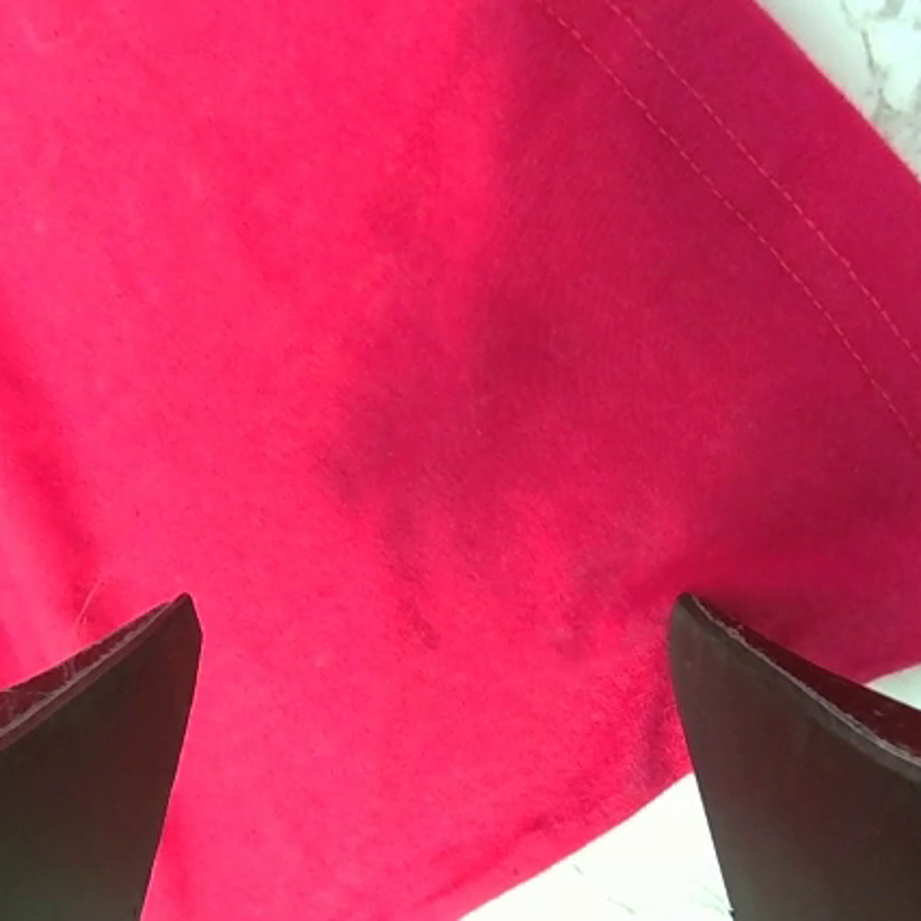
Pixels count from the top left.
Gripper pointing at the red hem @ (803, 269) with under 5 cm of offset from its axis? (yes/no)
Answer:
No
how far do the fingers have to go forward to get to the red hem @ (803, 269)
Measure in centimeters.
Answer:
2.7
